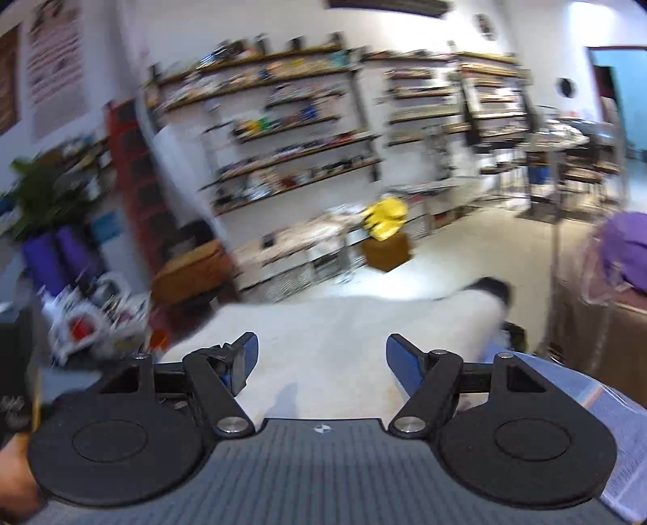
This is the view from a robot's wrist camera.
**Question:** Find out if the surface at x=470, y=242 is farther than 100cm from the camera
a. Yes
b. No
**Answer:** a.

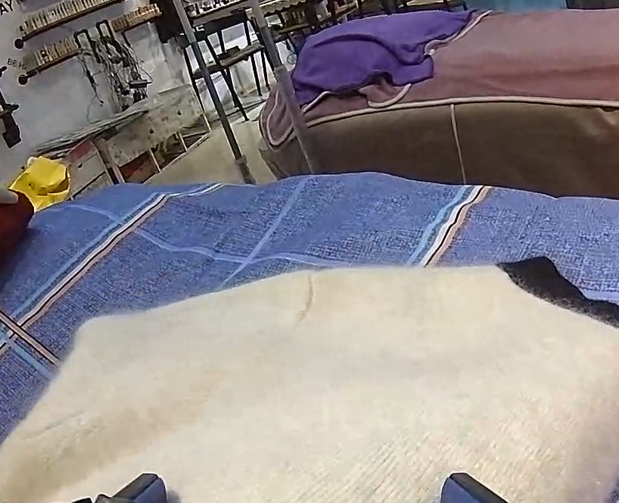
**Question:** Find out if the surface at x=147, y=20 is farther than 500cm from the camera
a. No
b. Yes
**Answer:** a.

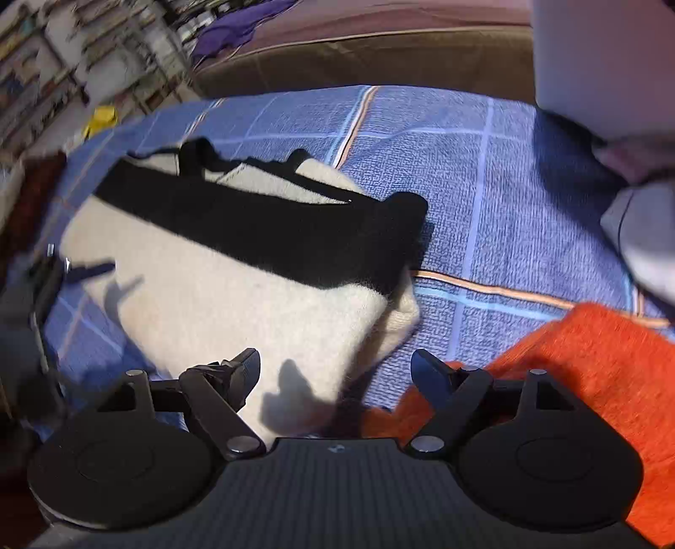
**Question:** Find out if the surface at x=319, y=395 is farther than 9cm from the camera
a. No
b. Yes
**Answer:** b.

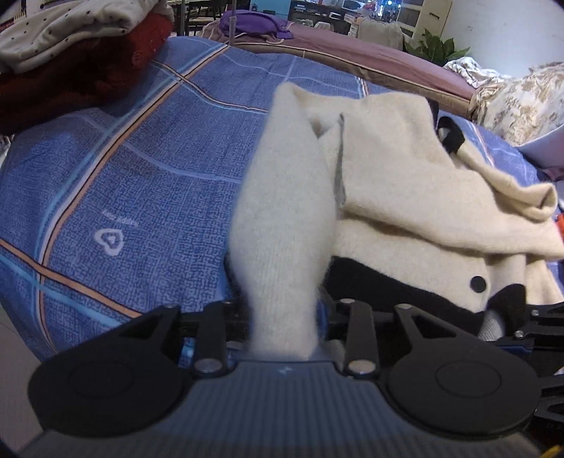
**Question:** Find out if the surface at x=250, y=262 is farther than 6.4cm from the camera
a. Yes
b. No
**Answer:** a.

